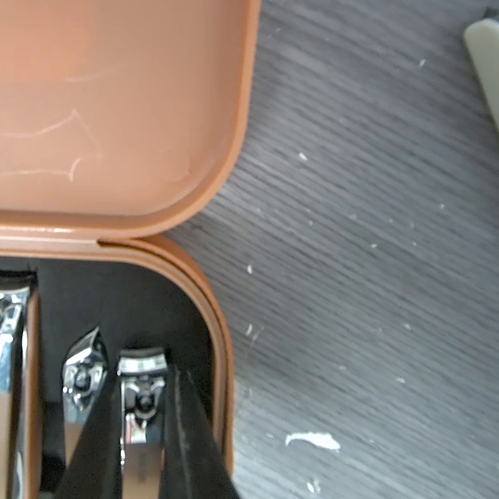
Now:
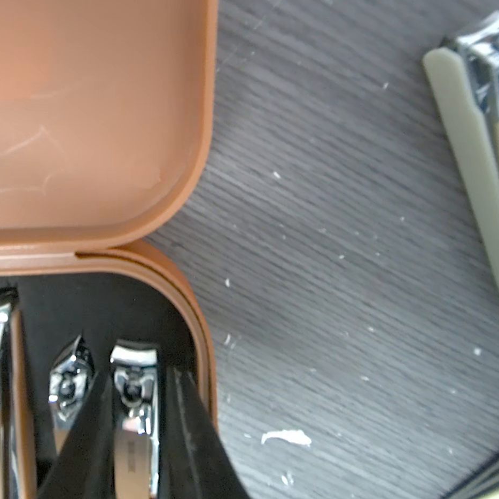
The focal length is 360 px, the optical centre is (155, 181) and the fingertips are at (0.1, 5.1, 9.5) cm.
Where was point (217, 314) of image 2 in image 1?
[238, 303]
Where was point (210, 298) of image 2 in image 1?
[230, 285]
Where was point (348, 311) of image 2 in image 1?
[381, 305]
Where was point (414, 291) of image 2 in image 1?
[456, 286]
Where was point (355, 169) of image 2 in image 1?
[389, 152]
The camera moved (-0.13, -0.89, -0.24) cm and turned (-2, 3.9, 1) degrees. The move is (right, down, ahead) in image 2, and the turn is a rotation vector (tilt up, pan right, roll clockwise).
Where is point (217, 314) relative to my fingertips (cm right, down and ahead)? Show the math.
Match in image 1: (238, 303)
Lens distortion: small
Corrected for the turn = (238, 303) rotated by (2, -3.9, -1) degrees = (214, 286)
Parallax in y = 286 - 314 = -28 px
Pixels from centre = 286 - 181 = 105 px
Depth = (focal length * move down - pixels from centre * move ahead) / parallax = (360 * (-0.89) - 105 * (-0.24)) / (-28) = (-320.4 - (-25.2)) / (-28) = -295.2 / (-28) = 10.5 cm
Right of the camera: about 1.8 cm
Down from the camera: about 3.6 cm
Offset = (right, down, depth) - fingertips = (1.8, 3.6, 10.5) - (0.1, 5.1, 9.5) = (1.7, -1.5, 1.0) cm
Would the fingertips close on that exact spot? no
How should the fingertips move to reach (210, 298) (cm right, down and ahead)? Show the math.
Match in image 1: (230, 285)
Lens distortion: small
Corrected for the turn = (230, 285) rotated by (2, -3.9, -1) degrees = (206, 269)
Parallax in y = 269 - 298 = -29 px
Pixels from centre = 269 - 181 = 88 px
Depth = (focal length * move down - pixels from centre * move ahead) / parallax = (360 * (-0.89) - 88 * (-0.24)) / (-29) = (-320.4 - (-21.12)) / (-29) = -299.28 / (-29) = 10.3 cm
Right of the camera: about 1.6 cm
Down from the camera: about 3.1 cm
Offset = (right, down, depth) - fingertips = (1.6, 3.1, 10.3) - (0.1, 5.1, 9.5) = (1.5, -2.0, 0.8) cm
Would the fingertips close on that exact spot? no
